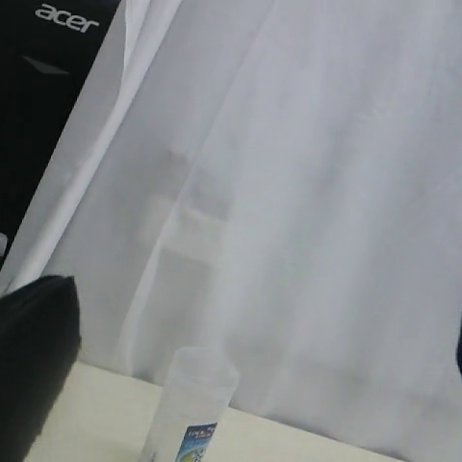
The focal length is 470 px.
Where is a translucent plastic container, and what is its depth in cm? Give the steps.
Location: (202, 380)
Endpoints: (161, 400), (218, 419)
Span in the image = √((218 − 161)² + (419 − 400)²) = 60 px
True span ≈ 6.9 cm
Distance = focal length × true span ÷ span in the image = 470 × 6.9 ÷ 60 = 54.0 cm
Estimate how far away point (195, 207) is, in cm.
69.1
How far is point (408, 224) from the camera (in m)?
0.730
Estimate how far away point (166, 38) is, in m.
0.645
